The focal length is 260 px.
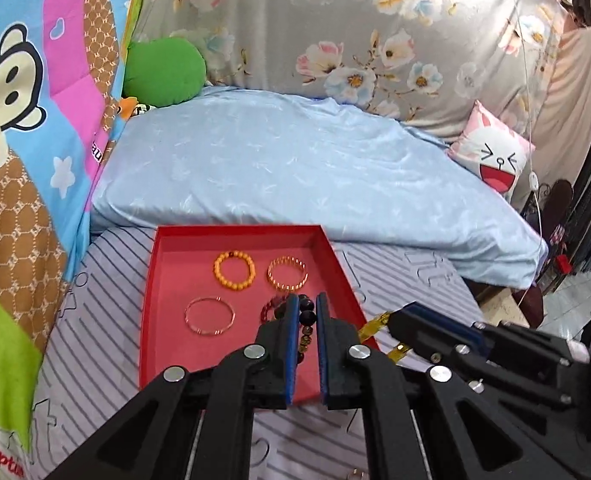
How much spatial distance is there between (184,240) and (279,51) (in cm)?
88.4

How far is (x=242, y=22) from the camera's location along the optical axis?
71.8 cm

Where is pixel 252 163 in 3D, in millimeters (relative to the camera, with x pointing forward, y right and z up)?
(521, -90, 156)

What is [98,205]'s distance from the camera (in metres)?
0.347

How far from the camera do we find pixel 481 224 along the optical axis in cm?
58.0

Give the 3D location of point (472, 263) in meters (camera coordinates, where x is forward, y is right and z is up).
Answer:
(0.548, 0.439, -0.063)

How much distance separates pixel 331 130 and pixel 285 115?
0.564 feet

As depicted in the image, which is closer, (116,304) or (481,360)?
(481,360)

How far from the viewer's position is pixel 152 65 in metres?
0.635

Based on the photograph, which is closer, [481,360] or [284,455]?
[481,360]

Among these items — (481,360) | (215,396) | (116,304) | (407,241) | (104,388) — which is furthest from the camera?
(407,241)

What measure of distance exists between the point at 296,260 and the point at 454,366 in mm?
303

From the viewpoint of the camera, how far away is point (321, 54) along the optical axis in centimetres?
85.3

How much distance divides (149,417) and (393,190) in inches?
24.05

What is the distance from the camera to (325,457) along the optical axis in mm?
196

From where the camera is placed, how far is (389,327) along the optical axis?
13.7cm

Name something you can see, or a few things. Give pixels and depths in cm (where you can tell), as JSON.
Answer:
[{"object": "light blue duvet", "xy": [285, 169], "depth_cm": 53.7}, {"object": "thin pink-gold bangle", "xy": [209, 316]}, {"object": "gold bracelet", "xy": [288, 273]}, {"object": "red tray", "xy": [153, 297], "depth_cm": 27.3}, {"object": "orange bead bracelet", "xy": [235, 270]}, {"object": "pink cushion", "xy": [495, 156], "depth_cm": 85.4}]

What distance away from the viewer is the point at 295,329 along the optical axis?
0.094 metres
